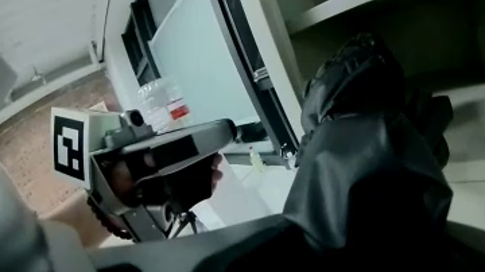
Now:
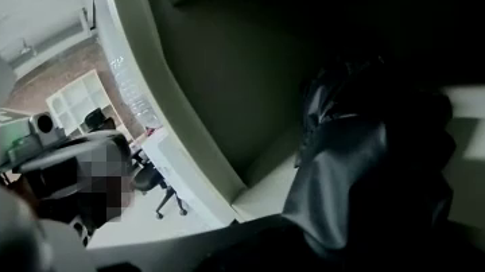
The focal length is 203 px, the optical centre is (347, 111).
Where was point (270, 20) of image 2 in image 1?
[332, 51]
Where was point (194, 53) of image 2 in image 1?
[300, 68]
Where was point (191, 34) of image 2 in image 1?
[298, 56]
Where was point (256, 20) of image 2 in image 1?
[326, 50]
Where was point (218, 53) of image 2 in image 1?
[311, 70]
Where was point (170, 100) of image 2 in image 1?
[301, 92]
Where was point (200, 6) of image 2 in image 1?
[299, 39]
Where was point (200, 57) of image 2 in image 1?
[302, 71]
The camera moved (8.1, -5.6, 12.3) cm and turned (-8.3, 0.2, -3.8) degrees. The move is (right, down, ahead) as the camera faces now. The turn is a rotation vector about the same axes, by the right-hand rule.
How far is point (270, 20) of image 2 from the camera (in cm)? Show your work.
Match in image 1: (332, 51)
Lens distortion: too large to triangulate
Depth by eye ≈ 24.7 cm
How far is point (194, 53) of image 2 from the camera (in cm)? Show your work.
Match in image 1: (300, 68)
Lens distortion: too large to triangulate
Depth by eye ≈ 16.7 cm
